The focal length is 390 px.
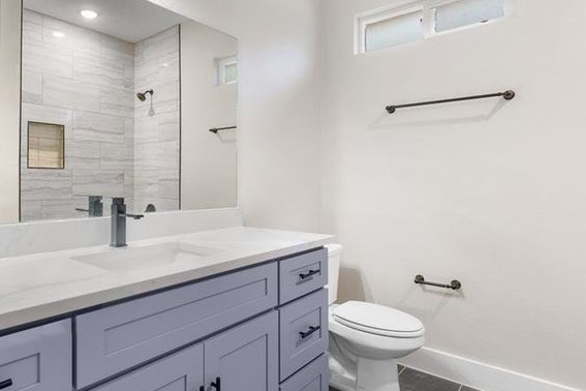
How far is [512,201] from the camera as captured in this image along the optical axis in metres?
2.16

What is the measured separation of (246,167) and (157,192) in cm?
57

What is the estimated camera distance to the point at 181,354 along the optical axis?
104cm

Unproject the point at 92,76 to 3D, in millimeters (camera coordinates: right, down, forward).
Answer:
(-764, -454, 1349)

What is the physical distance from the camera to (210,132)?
186cm

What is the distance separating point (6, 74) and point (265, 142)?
1.33 meters

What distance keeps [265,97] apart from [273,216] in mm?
683

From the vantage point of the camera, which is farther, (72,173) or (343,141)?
(343,141)

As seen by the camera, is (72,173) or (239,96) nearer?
(72,173)

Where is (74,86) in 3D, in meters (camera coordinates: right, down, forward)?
(-0.80, -0.40, 1.29)

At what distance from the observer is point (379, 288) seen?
254 centimetres

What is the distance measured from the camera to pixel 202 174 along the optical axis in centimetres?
181

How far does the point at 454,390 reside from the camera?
88.4 inches

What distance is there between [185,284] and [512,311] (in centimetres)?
182

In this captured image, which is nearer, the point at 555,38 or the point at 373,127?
the point at 555,38

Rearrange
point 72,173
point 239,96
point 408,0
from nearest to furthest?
1. point 72,173
2. point 239,96
3. point 408,0

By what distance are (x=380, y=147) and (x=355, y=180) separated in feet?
0.87

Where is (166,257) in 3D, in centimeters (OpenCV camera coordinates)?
(-49, 24, 144)

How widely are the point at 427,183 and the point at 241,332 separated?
1.54m

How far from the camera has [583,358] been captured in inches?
80.6

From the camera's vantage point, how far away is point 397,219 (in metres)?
2.47

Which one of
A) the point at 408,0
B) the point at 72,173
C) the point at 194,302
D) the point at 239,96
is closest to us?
the point at 194,302

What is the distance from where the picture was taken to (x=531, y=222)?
2125mm
